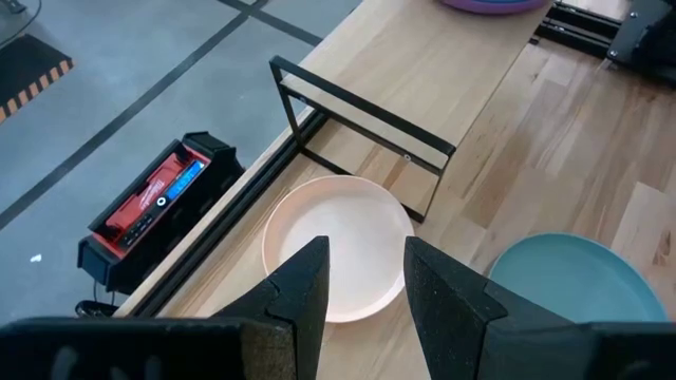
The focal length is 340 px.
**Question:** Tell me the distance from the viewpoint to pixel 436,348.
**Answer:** 8.0 cm

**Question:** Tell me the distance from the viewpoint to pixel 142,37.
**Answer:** 196.3 cm

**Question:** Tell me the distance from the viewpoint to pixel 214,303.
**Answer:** 41.2 cm

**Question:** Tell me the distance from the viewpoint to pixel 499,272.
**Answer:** 40.1 cm

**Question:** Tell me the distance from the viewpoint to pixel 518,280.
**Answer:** 40.1 cm

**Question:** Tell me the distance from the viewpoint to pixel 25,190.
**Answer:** 152.5 cm

